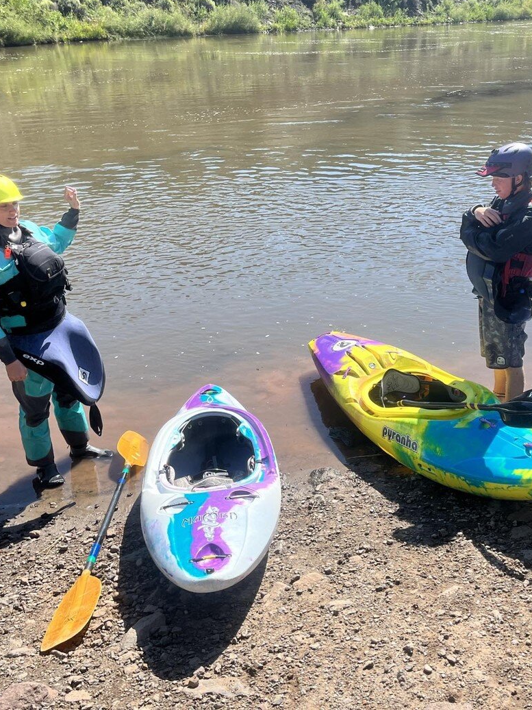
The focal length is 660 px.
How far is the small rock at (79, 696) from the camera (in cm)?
275.2
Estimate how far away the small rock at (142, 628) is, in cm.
308.2
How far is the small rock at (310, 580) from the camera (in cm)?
336.1
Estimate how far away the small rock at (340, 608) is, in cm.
316.1
